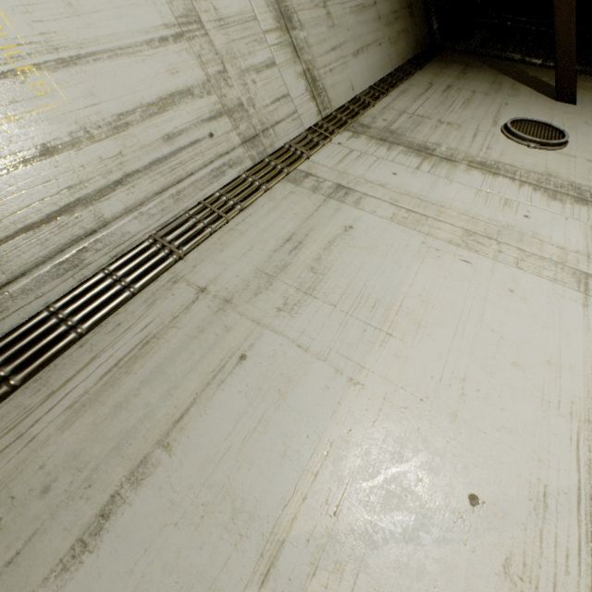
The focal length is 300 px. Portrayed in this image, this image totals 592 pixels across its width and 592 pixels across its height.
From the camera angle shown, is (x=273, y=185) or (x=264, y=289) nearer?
(x=264, y=289)

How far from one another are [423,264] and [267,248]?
4.23 feet

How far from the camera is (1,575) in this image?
1196 mm

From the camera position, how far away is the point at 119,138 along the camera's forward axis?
227 centimetres

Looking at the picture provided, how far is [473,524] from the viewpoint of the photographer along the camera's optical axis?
1370mm

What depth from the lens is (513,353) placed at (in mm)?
1944

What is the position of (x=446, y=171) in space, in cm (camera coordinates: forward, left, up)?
(341, -173, 143)

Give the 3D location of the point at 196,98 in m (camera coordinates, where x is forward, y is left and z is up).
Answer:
(2.72, 0.92, 1.82)

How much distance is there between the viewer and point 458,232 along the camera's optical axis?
271cm

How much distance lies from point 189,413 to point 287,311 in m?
0.88

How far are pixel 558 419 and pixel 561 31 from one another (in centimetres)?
616

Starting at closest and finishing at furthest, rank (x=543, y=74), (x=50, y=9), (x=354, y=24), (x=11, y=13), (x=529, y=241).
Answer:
1. (x=11, y=13)
2. (x=50, y=9)
3. (x=529, y=241)
4. (x=354, y=24)
5. (x=543, y=74)

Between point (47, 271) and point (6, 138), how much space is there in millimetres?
830

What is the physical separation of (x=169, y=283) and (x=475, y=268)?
2.42 metres

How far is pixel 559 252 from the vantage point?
2598mm

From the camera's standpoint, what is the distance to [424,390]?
1759mm

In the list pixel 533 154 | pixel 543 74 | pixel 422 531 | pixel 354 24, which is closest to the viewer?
pixel 422 531

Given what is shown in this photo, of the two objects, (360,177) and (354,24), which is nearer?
(360,177)

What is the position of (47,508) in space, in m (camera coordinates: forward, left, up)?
(1.34, 1.12, -0.96)

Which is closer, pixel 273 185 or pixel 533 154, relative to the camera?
pixel 273 185

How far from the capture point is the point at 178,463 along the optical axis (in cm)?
147

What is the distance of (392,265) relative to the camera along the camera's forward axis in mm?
2406

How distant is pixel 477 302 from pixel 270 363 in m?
1.60
